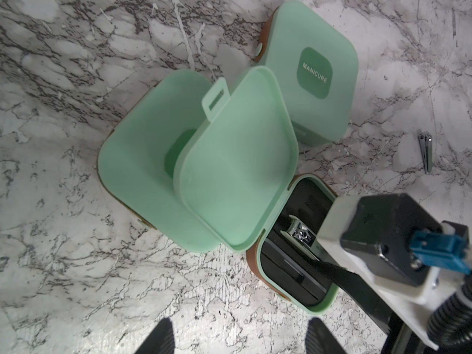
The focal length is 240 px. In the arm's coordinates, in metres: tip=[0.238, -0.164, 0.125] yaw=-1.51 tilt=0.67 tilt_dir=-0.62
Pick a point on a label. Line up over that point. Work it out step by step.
Label: at (314, 72)
Spot straight below the gripper: (171, 263)
Offset right in the image ~ 0.124 m
Offset up in the image ~ 0.159 m
Image right, in the arm's axes = (cos(yaw), sin(yaw)) = (cos(-1.51), sin(-1.51)) = (0.061, -0.998)
Image up, in the arm's axes = (-sin(yaw), cos(yaw)) = (0.998, 0.061)
Move = offset right * image right + offset up * image up = 0.124 * (0.061, -0.998) + 0.159 * (0.998, 0.061) = (0.166, -0.114) m
Goal = tip + move = (0.238, -0.164) + (0.166, -0.114) = (0.404, -0.278) m
Length of the move = sqrt(0.166**2 + (-0.114)**2) = 0.201 m
Already lined up (within 0.02 m)? 0.201 >= 0.02, so no
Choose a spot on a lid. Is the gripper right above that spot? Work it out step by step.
Lid: at (239, 157)
Spot straight below the gripper: (171, 263)
Offset right in the image ~ 0.036 m
Offset up in the image ~ 0.075 m
Image right, in the arm's axes = (cos(yaw), sin(yaw)) = (cos(-1.51), sin(-1.51)) = (0.061, -0.998)
Image up, in the arm's axes = (-sin(yaw), cos(yaw)) = (0.998, 0.061)
Move = offset right * image right + offset up * image up = 0.036 * (0.061, -0.998) + 0.075 * (0.998, 0.061) = (0.077, -0.031) m
Goal = tip + move = (0.238, -0.164) + (0.077, -0.031) = (0.315, -0.195) m
Length of the move = sqrt(0.077**2 + (-0.031)**2) = 0.083 m
Lined up (within 0.02 m)? 0.083 >= 0.02, so no
